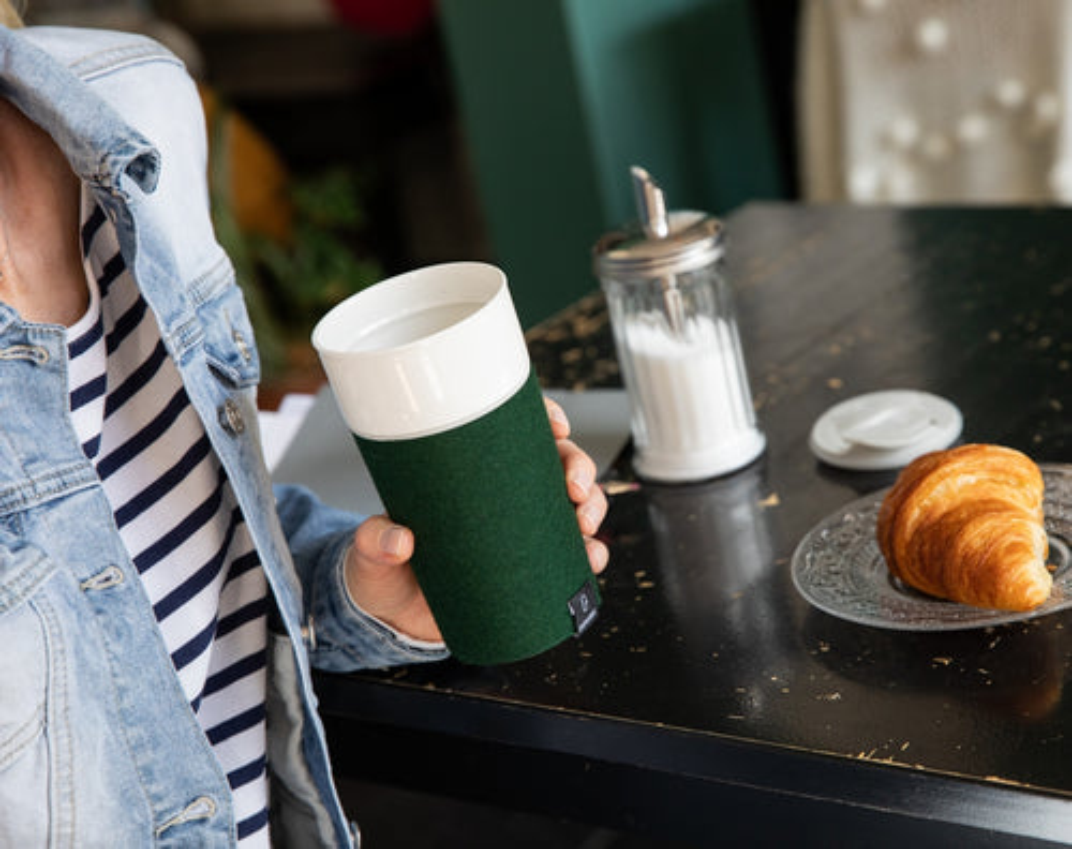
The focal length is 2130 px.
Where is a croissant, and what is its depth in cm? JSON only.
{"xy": [970, 528], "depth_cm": 96.8}
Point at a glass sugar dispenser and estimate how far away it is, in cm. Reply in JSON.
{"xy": [678, 341], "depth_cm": 117.5}
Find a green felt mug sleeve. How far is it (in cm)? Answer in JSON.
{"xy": [492, 530], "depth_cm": 91.8}
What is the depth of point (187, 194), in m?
1.09
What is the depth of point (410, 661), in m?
1.06
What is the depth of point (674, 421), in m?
1.17
